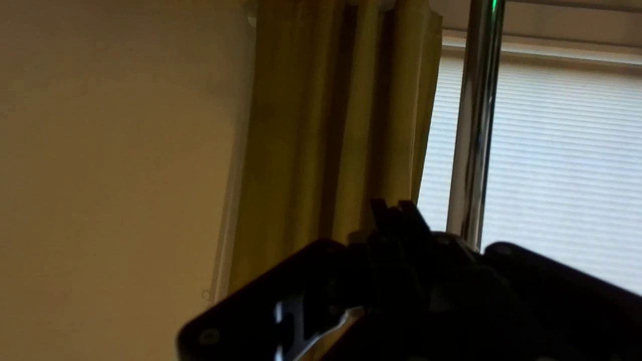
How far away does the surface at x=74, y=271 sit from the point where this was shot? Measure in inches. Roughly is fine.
about 46 inches
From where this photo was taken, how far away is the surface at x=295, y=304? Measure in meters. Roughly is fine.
about 0.10 meters
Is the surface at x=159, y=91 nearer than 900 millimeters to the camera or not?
no
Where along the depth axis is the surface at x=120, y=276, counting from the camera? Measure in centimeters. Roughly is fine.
about 118 centimeters
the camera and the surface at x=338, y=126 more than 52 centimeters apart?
yes
